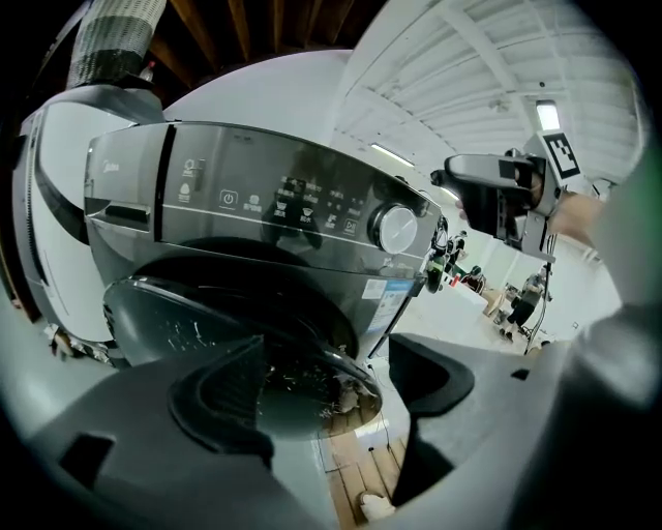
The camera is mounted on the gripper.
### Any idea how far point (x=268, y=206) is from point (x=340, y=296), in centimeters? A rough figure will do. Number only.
15

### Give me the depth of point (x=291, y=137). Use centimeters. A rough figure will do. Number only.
13

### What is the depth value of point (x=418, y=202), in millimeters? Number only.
201

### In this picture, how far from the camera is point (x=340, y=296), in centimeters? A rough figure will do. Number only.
22

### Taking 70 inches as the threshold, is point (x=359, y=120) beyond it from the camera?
yes

